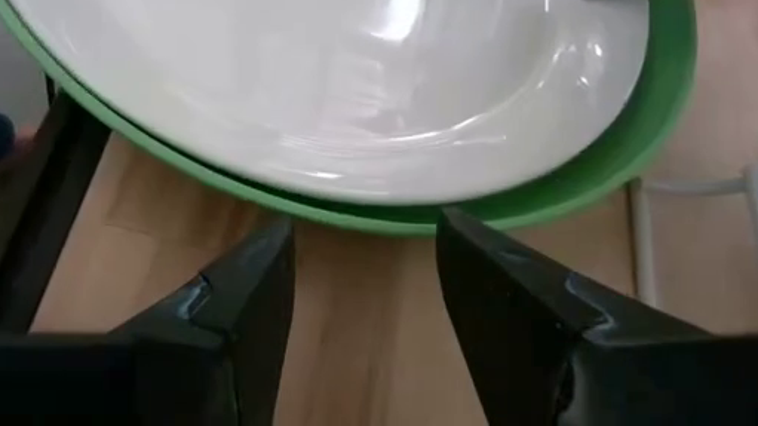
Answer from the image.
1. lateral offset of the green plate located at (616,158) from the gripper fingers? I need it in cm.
Estimate: 7.7cm to the right.
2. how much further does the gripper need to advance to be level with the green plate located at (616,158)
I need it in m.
The green plate located at (616,158) is 0.034m ahead.
